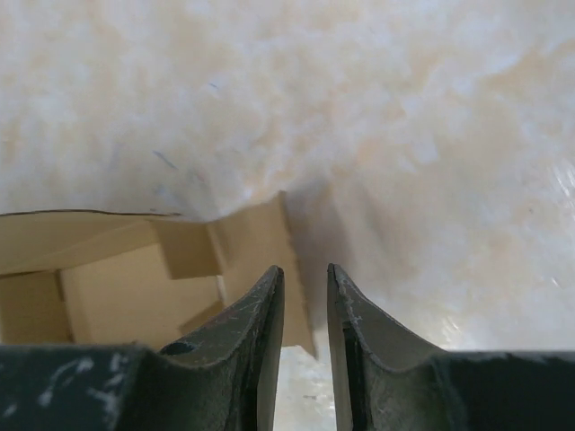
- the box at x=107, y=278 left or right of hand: left
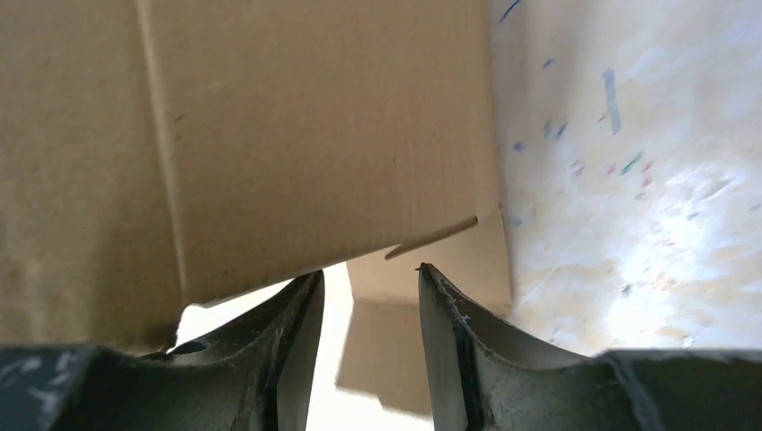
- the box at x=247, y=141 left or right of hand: left
